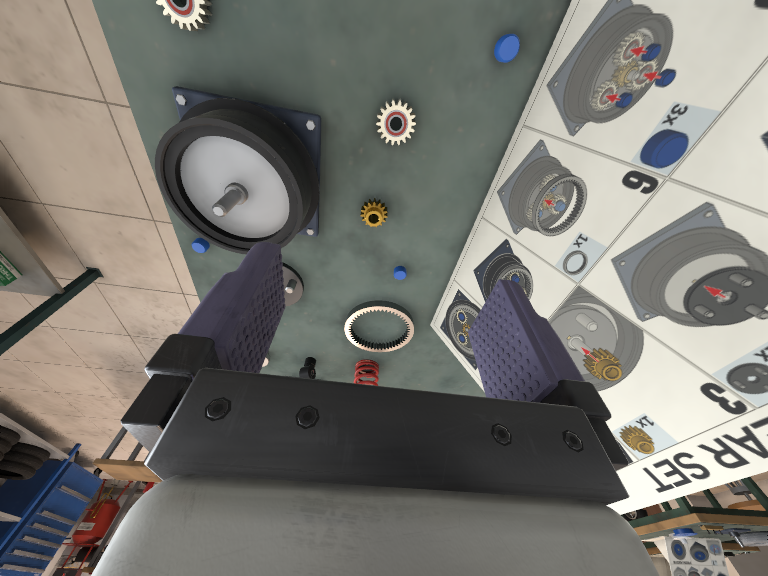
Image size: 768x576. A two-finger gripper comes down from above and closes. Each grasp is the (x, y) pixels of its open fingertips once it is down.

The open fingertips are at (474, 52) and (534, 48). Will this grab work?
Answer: Yes

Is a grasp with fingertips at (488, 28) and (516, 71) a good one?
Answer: Yes

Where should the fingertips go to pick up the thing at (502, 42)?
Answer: [[498, 78], [511, 17]]

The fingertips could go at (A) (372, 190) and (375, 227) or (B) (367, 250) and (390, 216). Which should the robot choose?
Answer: A

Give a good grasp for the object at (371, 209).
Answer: [[341, 211], [405, 212]]

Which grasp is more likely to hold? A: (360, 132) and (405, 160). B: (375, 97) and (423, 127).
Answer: B

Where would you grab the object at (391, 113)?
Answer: [[366, 126], [425, 116]]

